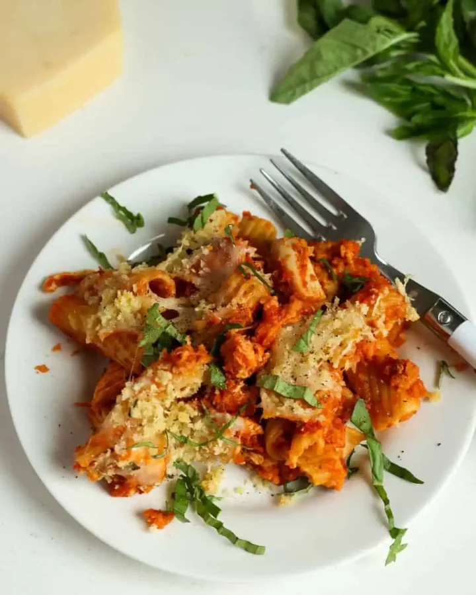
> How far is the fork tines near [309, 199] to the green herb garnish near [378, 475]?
5.4 in
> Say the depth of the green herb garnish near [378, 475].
15.3 in
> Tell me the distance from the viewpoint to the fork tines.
17.8 in
